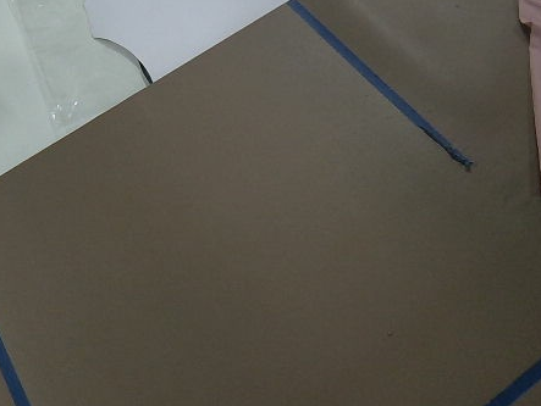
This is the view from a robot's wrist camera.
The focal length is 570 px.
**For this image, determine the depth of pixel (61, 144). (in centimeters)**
about 53.5 centimeters

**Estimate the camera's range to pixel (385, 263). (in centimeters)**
about 46.3 centimeters

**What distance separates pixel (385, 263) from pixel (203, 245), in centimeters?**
about 15.0 centimeters

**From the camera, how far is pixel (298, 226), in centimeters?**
about 48.2 centimeters

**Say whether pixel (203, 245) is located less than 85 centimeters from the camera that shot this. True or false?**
true

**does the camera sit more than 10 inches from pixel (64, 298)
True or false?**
true

